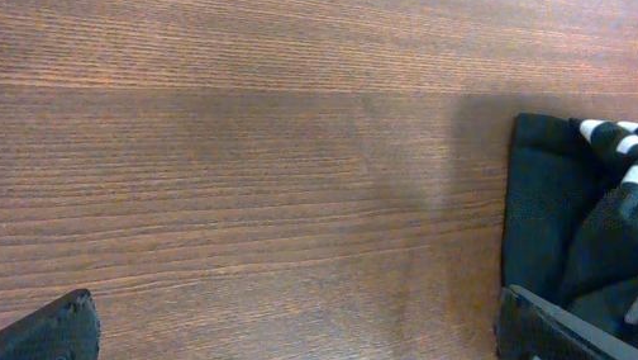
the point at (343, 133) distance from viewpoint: 26.1 cm
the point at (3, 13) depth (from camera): 19.2 cm
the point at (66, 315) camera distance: 8.1 cm
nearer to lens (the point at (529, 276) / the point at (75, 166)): The point at (75, 166)
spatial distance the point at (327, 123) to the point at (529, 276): 18.1 cm
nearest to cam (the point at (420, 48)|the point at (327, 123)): The point at (327, 123)
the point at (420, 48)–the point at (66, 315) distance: 28.3 cm
